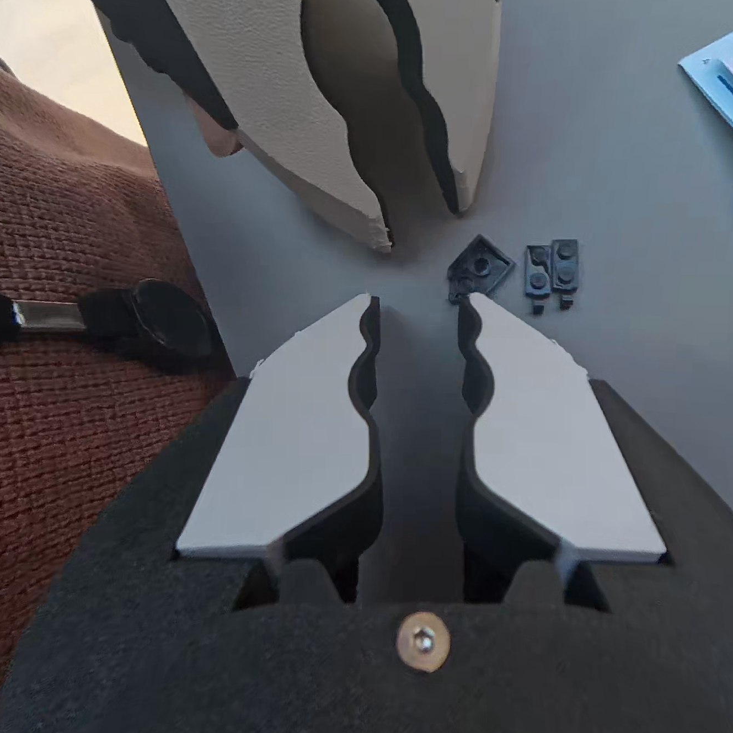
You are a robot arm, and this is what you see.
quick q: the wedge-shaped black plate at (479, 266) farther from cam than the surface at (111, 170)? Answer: no
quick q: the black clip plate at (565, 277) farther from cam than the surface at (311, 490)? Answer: yes
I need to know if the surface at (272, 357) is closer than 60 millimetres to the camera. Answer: no
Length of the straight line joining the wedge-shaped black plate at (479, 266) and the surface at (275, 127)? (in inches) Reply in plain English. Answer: The segment joining the wedge-shaped black plate at (479, 266) and the surface at (275, 127) has a length of 2.9 inches.
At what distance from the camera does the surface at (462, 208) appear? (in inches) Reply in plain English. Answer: The surface at (462, 208) appears at a camera distance of 5.4 inches.
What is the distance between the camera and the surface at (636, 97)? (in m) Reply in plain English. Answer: From the viewpoint of this photo, the surface at (636, 97) is 0.130 metres away.
